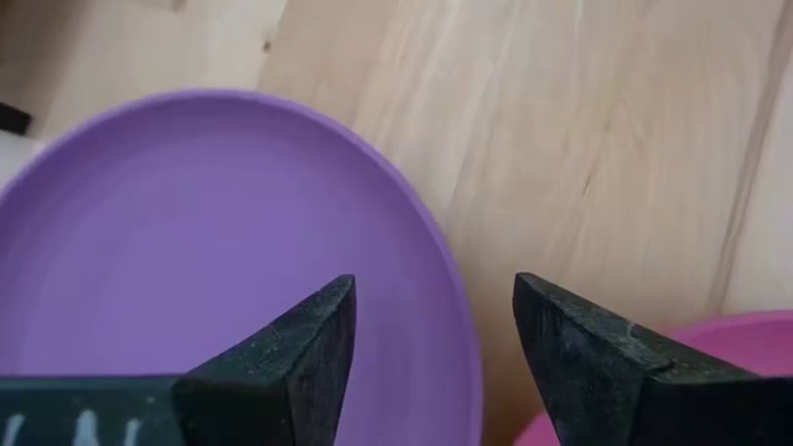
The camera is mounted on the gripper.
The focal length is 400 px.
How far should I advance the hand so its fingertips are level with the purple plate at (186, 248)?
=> 4.9 cm
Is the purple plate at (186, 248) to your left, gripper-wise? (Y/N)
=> Y
